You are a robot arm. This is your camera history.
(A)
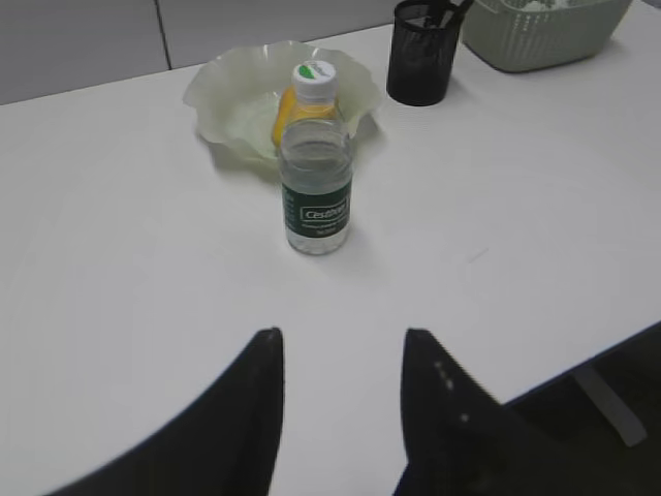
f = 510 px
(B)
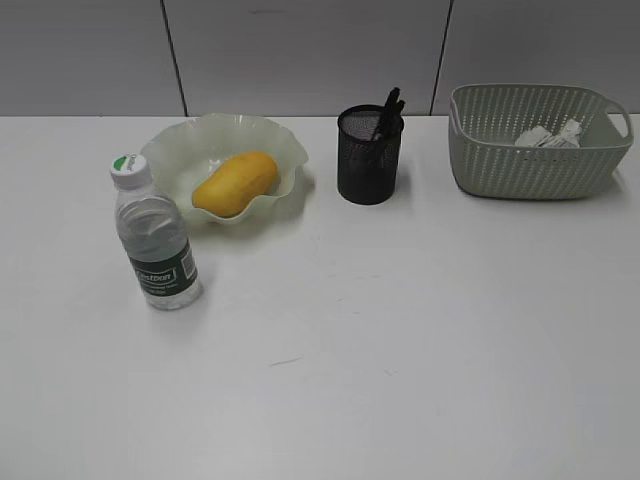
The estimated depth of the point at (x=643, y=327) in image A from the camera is 0.416 m.
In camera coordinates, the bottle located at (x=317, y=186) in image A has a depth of 0.401 m.
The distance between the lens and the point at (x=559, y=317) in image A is 0.421 m.
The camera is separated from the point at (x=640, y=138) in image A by 0.592 m.
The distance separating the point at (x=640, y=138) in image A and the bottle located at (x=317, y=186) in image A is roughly 0.419 m.
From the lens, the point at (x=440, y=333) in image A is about 0.408 m away.
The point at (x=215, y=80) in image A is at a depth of 0.587 m.
